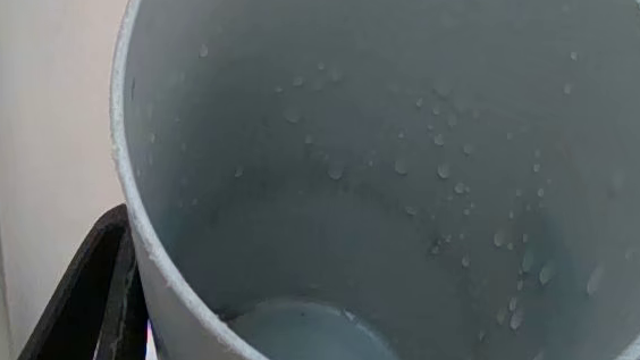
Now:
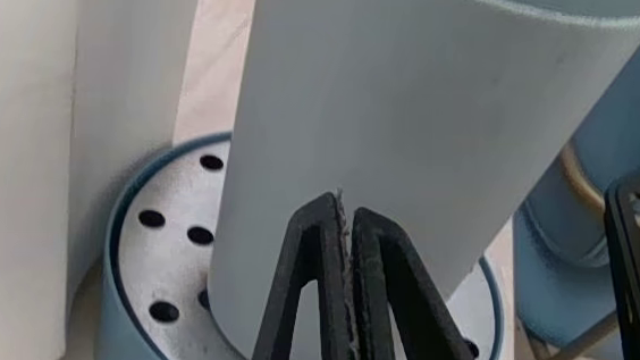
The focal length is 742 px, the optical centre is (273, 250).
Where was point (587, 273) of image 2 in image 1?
hidden
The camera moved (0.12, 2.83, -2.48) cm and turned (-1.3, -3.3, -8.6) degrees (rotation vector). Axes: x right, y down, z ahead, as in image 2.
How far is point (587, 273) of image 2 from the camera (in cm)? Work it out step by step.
Match in image 1: hidden, so can't triangulate
Estimated depth ≈ 73.9 cm
